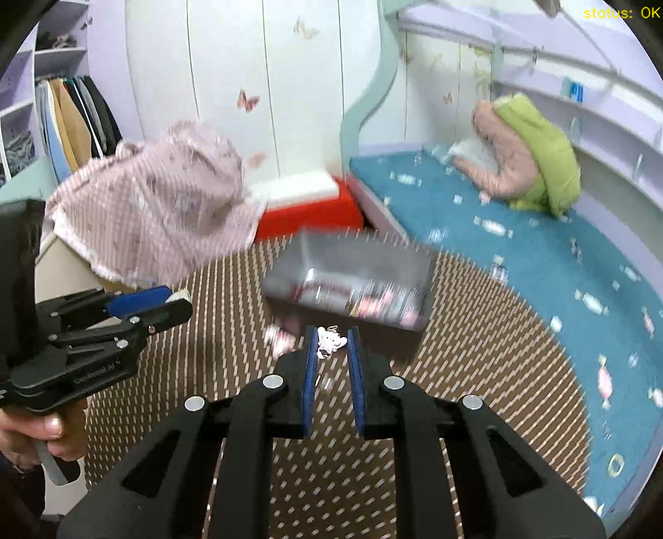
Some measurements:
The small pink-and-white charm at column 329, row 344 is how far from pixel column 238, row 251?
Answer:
29.1 centimetres.
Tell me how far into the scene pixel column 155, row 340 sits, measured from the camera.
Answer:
25.2 centimetres.
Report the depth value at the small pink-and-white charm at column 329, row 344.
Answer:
12.2 centimetres.
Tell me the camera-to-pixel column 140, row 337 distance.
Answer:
11.6 centimetres.
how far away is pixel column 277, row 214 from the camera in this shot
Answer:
118.1 centimetres.
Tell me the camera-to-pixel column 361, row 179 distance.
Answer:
124.3 centimetres.
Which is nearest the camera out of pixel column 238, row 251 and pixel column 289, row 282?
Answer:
Pixel column 289, row 282.
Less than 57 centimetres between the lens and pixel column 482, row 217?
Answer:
No.
